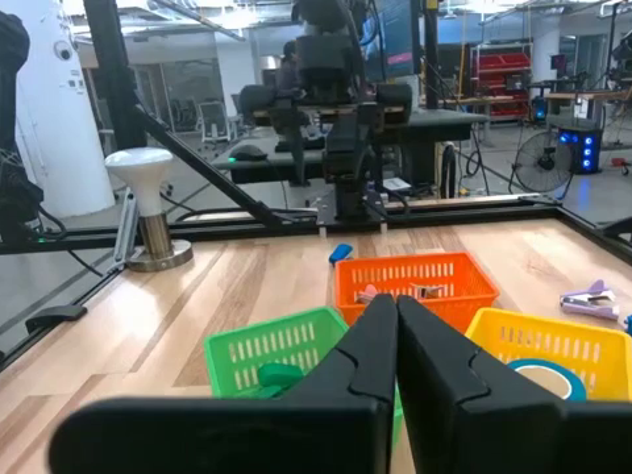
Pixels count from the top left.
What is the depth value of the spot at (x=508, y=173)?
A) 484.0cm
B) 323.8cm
B
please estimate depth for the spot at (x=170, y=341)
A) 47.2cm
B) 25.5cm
A
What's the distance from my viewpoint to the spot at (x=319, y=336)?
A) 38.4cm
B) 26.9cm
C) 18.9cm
A
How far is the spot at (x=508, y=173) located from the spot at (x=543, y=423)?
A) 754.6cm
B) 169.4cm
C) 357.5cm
C
